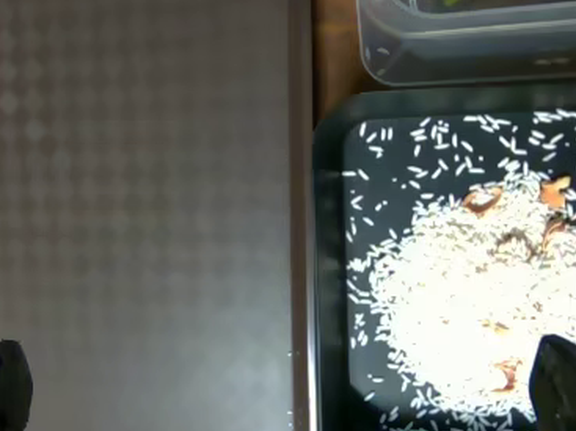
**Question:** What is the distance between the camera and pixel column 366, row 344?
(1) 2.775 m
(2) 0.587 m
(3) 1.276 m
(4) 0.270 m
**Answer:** (4) 0.270 m

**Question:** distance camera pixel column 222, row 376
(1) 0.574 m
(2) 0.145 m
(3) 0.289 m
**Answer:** (3) 0.289 m

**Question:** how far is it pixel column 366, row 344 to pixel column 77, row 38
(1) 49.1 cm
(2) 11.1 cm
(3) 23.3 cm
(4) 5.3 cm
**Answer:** (3) 23.3 cm

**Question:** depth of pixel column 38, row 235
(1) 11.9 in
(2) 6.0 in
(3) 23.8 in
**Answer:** (1) 11.9 in

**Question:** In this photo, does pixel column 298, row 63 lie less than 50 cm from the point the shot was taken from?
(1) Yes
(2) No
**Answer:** (1) Yes

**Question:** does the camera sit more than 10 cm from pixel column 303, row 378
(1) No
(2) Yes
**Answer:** (2) Yes

